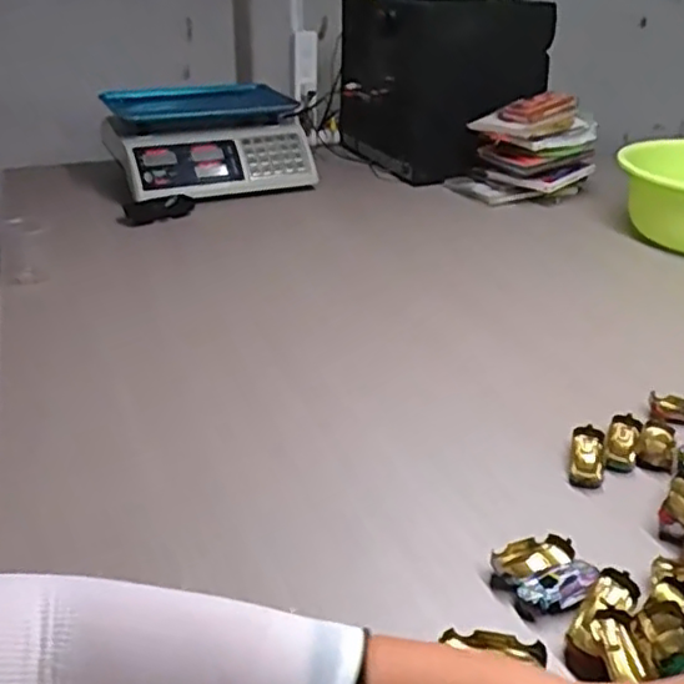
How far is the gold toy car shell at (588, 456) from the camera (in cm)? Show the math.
Endpoints: (588, 424), (584, 488)
Actual size ≈ 5.6 cm
Apparent size = √((588 - 584)² + (488 - 424)²) = 64 px
Focal length ≈ 730 px
Depth = focal length · actual size / apparent size = 730 · 5.6 / 64 = 63.9 cm
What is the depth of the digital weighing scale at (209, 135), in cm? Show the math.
Endpoints: (104, 146), (305, 135)
Actual size ≈ 39.4 cm
Apparent size = √((305 - 104)² + (146 - 135)²) = 201 px
Depth = focal length · actual size / apparent size = 730 · 39.4 / 201 = 143.1 cm
